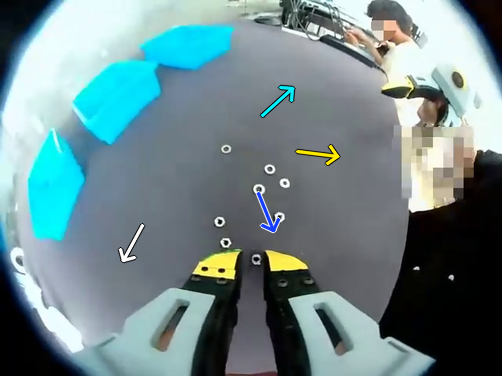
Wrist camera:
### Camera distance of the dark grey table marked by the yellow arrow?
17.5 centimetres

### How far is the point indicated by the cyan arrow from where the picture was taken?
21.6 centimetres

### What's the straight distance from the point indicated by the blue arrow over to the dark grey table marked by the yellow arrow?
11.3 centimetres

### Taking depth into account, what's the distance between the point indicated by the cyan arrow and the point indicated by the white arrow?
30.1 centimetres

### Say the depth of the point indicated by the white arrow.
10.8 centimetres

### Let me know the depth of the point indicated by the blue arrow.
13.7 centimetres

